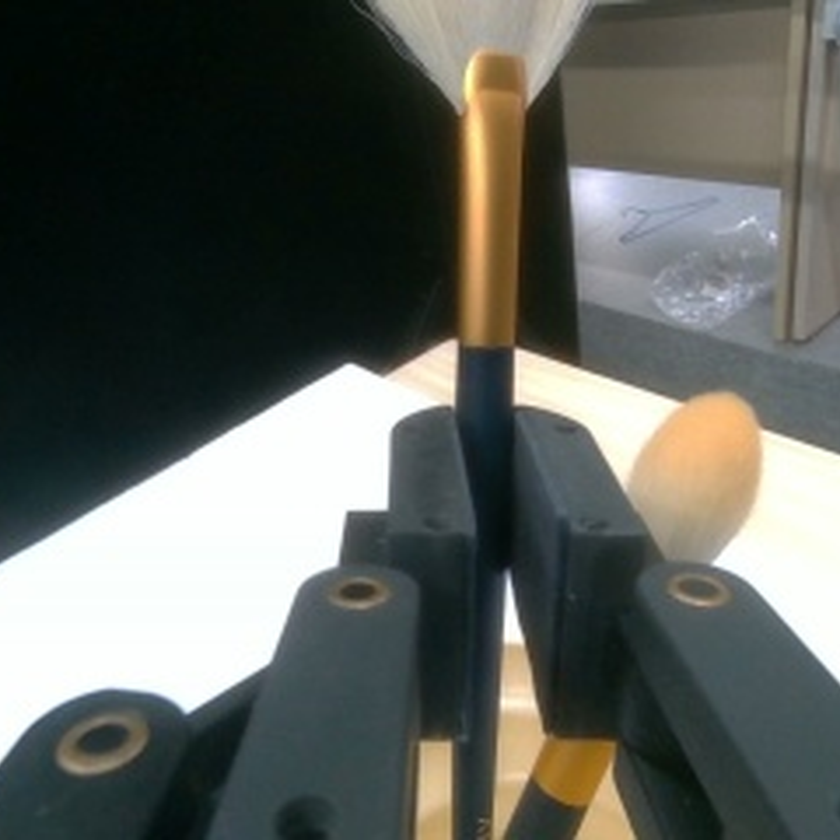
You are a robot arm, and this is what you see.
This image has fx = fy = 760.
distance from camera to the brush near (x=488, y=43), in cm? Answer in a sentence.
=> The range from the camera to the brush near (x=488, y=43) is 8.6 cm.
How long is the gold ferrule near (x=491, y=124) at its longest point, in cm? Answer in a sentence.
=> Along its longest axis, the gold ferrule near (x=491, y=124) measures 3.2 cm.
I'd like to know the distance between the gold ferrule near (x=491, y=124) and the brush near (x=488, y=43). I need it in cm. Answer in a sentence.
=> The real-world distance between the gold ferrule near (x=491, y=124) and the brush near (x=488, y=43) is approximately 1.0 cm.
